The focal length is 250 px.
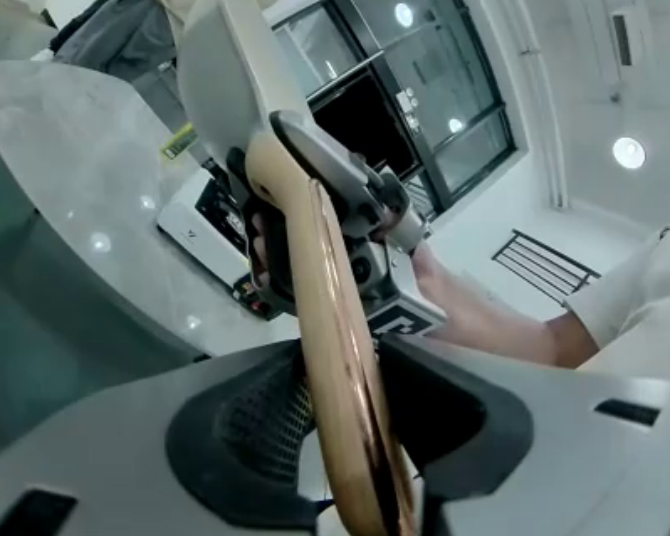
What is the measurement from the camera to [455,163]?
3.347 m

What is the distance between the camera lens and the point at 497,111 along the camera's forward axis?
2987 mm

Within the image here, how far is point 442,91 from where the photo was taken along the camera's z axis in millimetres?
2780

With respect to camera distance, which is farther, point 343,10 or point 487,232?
point 487,232

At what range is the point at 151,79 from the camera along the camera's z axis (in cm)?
157.7

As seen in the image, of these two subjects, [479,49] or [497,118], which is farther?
[497,118]

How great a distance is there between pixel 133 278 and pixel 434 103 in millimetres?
3760

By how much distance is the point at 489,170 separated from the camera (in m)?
3.404

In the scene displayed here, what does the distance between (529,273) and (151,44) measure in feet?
15.125

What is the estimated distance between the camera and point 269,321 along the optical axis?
2.006 ft

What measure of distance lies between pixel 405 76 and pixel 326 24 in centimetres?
119.3

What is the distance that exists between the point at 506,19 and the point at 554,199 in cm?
302.6

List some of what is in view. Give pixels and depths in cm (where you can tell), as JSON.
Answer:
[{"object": "tilted pan", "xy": [220, 69]}, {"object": "handle", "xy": [343, 365], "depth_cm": 9.6}]

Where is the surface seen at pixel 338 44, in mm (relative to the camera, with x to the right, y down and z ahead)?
(14, -2542, 2218)

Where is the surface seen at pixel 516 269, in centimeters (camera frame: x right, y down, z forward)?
(274.5, 11.7, 338.1)

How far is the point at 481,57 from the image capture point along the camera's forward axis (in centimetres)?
255.5

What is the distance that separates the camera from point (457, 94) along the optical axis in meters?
2.840

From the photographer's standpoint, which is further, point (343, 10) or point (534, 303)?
point (534, 303)
